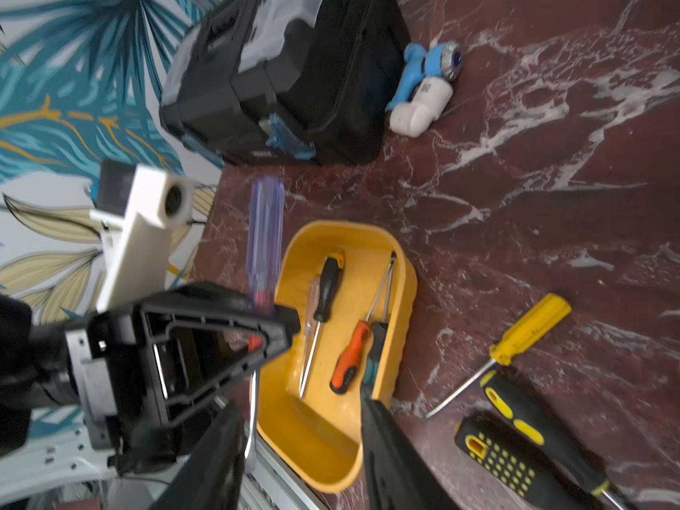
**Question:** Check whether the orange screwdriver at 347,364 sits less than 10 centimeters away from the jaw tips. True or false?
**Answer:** False

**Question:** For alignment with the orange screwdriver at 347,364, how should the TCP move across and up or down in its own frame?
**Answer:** Right 5.2 centimeters, down 16.2 centimeters

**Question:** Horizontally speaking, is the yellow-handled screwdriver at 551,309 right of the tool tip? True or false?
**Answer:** True

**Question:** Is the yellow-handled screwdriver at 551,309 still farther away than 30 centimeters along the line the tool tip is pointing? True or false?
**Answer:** False

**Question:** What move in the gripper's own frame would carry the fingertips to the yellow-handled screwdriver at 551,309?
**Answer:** Right 19.8 centimeters, down 5.2 centimeters, forward 12.3 centimeters

